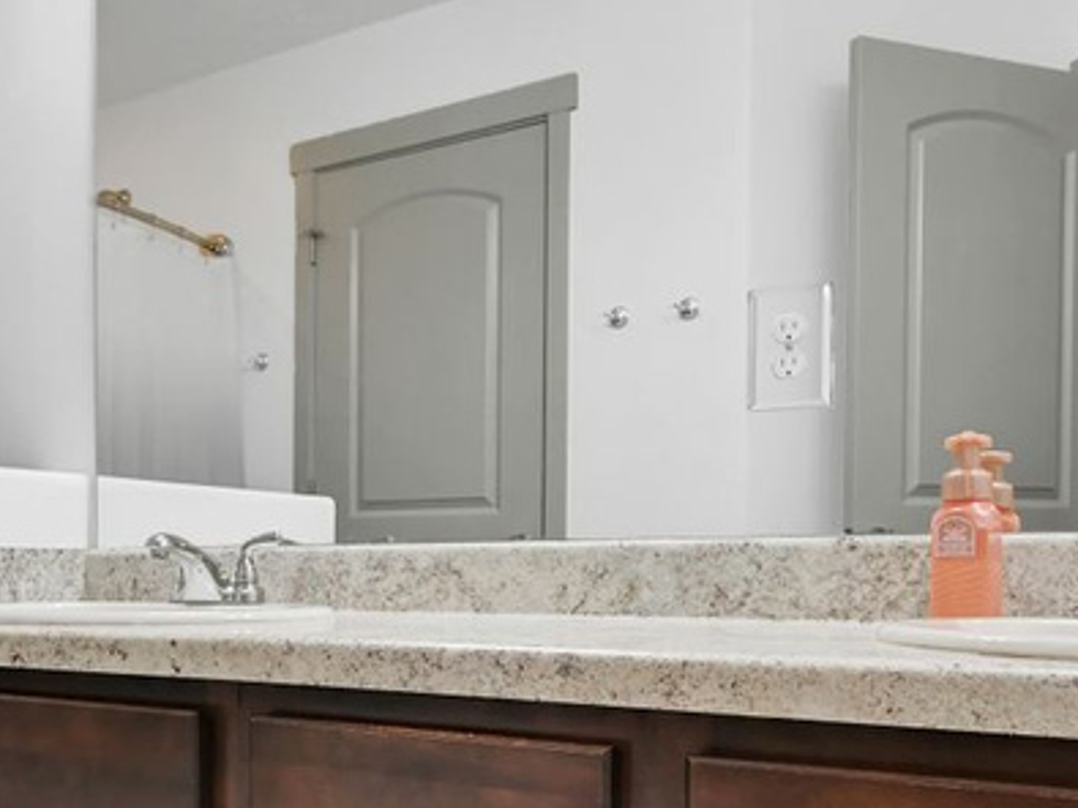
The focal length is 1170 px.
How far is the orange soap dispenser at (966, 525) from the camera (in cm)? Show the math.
Edges: (978, 432), (965, 619)
Physical size ~ 18.4 cm
Size in pixels = sqrt((978 - 965)**2 + (619 - 432)**2) = 187 px
Distance = focal length * physical size / size in pixels = 1170 * 18.4 / 187 = 115.1 cm
